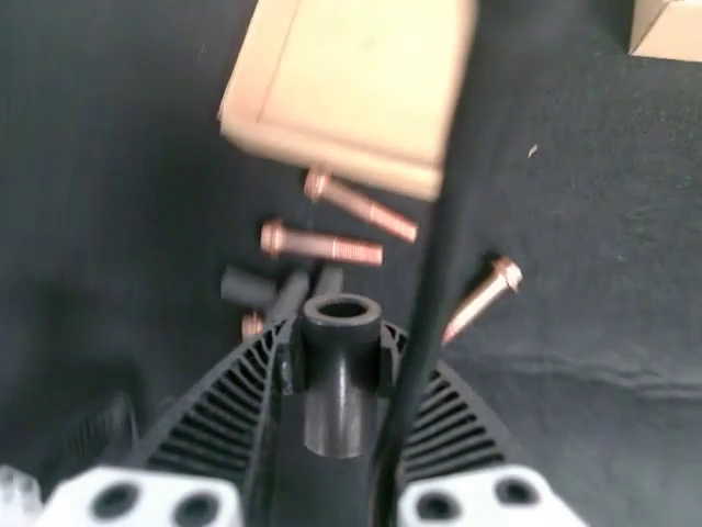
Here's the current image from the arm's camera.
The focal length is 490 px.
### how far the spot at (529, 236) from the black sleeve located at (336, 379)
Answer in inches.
8.3 inches.

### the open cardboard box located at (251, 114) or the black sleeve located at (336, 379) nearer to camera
The black sleeve.

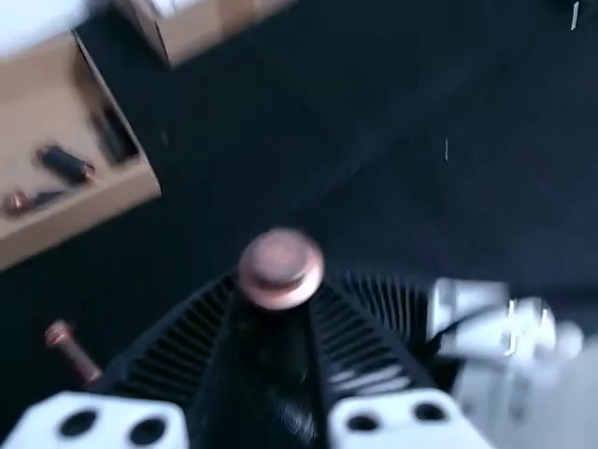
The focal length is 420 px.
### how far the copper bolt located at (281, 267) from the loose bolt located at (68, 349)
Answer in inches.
9.4 inches.

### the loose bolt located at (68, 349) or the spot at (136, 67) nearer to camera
The loose bolt located at (68, 349).

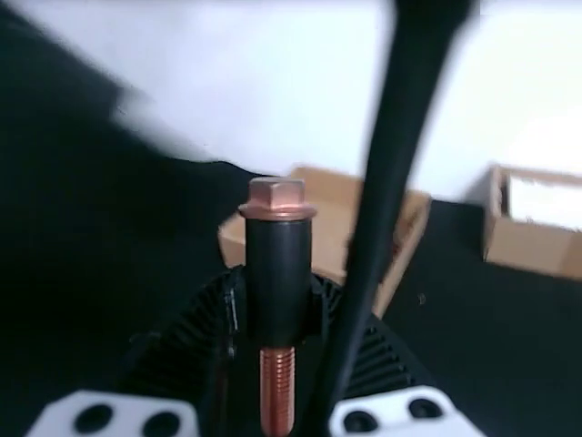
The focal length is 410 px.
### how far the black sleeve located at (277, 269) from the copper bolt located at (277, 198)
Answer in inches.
0.8 inches.

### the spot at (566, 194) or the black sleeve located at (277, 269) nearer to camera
The black sleeve located at (277, 269).

